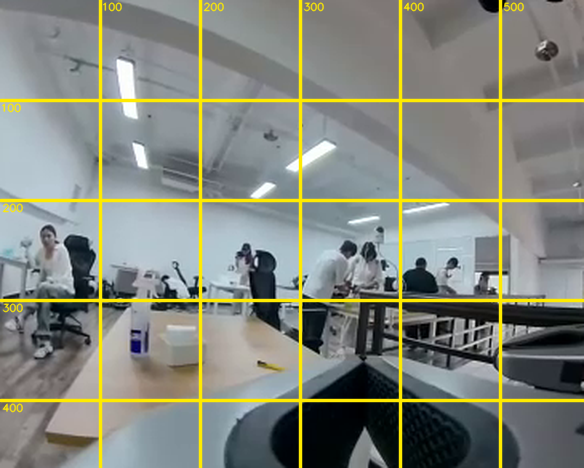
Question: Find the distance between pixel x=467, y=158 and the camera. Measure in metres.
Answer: 2.11

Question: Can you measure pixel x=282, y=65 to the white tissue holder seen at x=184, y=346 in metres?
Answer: 1.38

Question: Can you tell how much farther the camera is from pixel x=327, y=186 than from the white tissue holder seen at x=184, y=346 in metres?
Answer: 5.70

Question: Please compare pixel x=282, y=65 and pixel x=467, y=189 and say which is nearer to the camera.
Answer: pixel x=282, y=65

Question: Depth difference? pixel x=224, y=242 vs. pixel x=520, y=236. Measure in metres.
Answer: 3.17

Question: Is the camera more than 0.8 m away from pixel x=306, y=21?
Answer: Yes.

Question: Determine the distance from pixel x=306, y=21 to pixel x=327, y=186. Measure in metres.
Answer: 5.22

